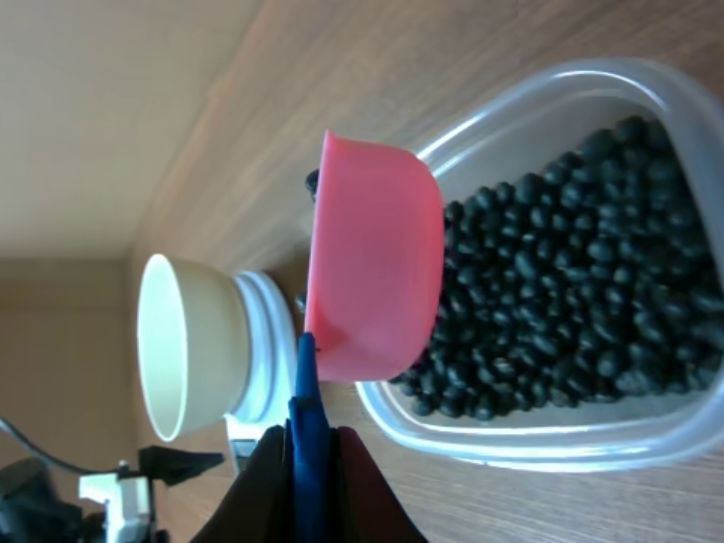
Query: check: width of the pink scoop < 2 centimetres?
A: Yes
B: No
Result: B
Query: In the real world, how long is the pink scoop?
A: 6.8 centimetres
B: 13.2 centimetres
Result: A
